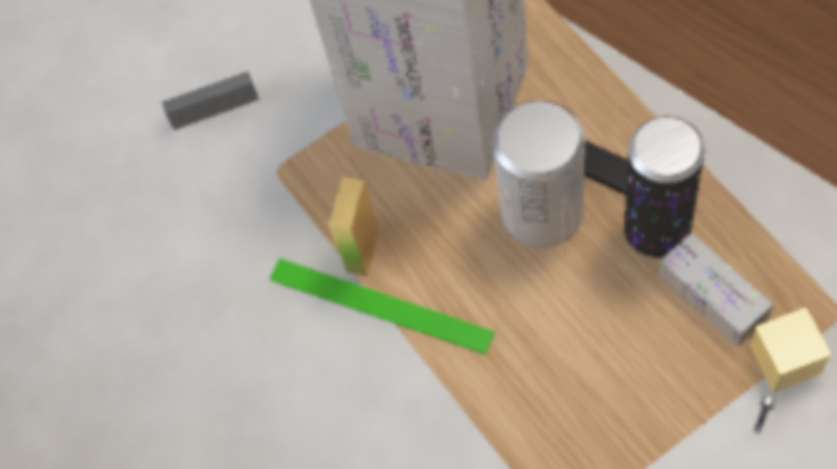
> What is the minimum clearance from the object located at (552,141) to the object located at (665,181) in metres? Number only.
0.032
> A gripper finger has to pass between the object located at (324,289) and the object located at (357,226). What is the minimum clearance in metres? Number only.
0.008
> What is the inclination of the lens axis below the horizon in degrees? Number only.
63
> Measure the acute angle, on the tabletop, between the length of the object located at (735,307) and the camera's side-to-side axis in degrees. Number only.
48
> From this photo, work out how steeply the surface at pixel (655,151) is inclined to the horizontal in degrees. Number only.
0
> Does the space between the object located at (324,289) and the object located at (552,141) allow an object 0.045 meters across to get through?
yes
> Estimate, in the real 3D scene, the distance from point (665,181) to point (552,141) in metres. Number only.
0.087
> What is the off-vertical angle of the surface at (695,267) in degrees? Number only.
89
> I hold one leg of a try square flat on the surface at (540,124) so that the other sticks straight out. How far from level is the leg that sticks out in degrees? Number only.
90
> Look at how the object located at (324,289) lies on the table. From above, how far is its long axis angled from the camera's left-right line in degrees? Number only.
22
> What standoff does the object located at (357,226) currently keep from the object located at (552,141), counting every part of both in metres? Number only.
0.098
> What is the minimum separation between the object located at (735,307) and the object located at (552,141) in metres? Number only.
0.073
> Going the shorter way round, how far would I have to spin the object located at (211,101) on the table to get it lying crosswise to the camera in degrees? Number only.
19
